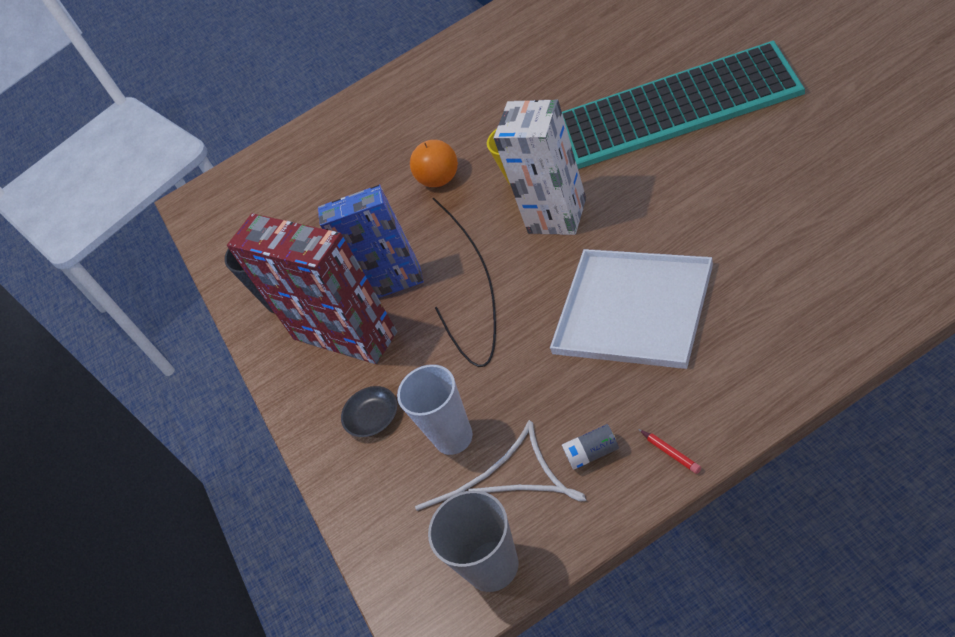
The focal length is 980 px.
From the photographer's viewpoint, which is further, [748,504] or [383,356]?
[748,504]

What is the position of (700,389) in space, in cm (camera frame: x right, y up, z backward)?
(27.5, -8.8, -120.9)

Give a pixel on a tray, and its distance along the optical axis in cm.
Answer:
(633,308), 131.2 cm

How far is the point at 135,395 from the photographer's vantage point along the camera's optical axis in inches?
99.24

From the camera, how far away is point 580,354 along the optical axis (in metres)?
1.286

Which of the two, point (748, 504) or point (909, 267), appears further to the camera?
point (748, 504)

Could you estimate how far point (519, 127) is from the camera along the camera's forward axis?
1.310 metres

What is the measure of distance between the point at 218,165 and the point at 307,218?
0.893ft

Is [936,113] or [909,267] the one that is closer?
[909,267]

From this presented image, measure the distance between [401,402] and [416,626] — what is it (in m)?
0.259

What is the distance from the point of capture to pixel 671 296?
4.286 feet

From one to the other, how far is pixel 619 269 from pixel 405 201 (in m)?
0.400

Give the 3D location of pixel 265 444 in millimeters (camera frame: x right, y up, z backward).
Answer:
(-496, -294, -2300)

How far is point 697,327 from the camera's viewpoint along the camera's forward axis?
1.267 meters

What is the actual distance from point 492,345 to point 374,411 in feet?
0.602

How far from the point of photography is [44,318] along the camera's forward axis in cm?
281.9

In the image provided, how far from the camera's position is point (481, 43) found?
5.858 ft

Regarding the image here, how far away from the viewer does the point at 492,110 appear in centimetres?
166.0
